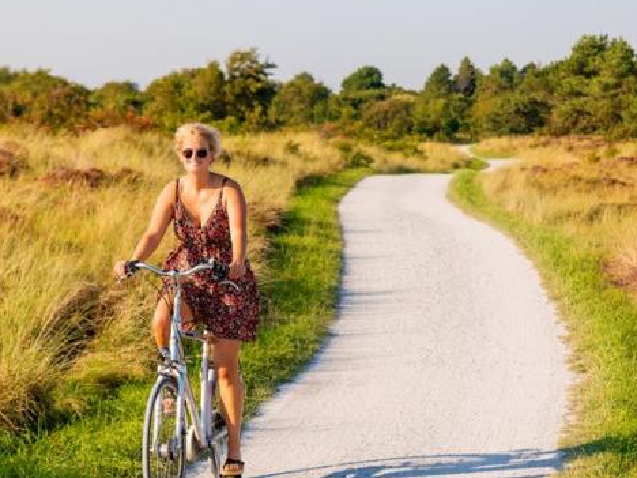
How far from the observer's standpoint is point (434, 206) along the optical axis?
2019cm

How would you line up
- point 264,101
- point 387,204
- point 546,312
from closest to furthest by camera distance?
point 546,312 → point 387,204 → point 264,101

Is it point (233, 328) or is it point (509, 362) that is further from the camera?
point (509, 362)

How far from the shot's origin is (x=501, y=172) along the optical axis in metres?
25.4

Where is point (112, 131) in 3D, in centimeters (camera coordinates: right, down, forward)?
(-471, -245, 2037)

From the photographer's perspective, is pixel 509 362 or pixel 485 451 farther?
pixel 509 362

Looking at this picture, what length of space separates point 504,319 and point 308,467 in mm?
4637

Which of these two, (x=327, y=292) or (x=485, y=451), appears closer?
(x=485, y=451)

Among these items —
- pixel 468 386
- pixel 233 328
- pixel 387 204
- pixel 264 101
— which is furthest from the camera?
pixel 264 101

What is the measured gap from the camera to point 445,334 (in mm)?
9199

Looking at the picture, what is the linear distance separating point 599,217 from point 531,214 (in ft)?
4.37

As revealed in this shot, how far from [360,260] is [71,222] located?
4364 mm

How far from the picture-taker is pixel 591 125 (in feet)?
184

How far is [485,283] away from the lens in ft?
38.1

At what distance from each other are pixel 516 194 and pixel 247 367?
13238 millimetres

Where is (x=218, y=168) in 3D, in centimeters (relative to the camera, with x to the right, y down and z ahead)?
(-220, -155, 1959)

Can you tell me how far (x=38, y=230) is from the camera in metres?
10.6

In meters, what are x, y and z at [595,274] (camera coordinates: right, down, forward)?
(3.55, 0.45, 11.44)

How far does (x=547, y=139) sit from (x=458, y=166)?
1667 cm

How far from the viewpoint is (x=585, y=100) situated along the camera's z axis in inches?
2246

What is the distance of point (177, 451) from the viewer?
4726 mm

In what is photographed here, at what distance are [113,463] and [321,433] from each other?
5.23ft

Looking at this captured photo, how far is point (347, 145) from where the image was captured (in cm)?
3424
